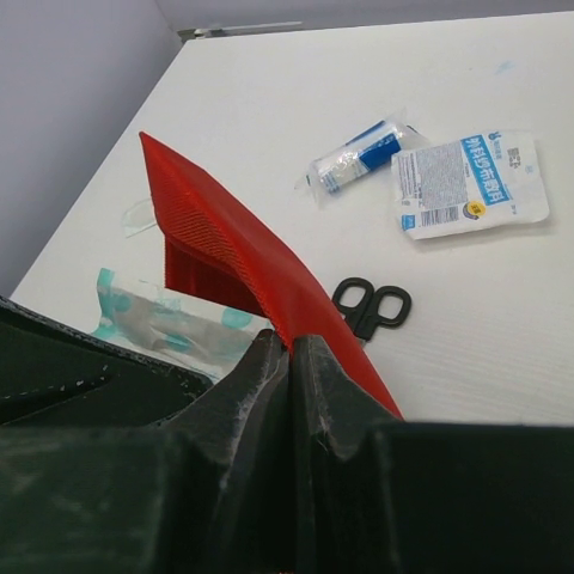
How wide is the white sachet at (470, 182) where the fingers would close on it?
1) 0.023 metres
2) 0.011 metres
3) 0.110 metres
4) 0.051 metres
3
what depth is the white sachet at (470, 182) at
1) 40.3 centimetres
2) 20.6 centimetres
1
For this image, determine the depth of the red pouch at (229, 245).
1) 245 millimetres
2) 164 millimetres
2
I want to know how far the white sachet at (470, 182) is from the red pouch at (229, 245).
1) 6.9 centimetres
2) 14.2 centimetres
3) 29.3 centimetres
3
